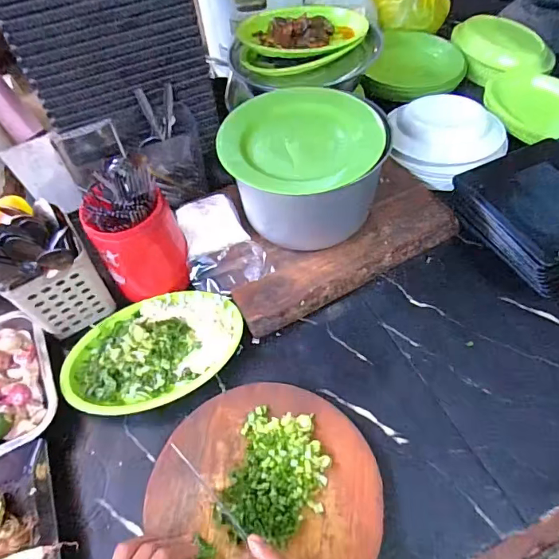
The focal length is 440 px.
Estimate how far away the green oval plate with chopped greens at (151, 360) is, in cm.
60.1
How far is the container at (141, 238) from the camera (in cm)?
61.7
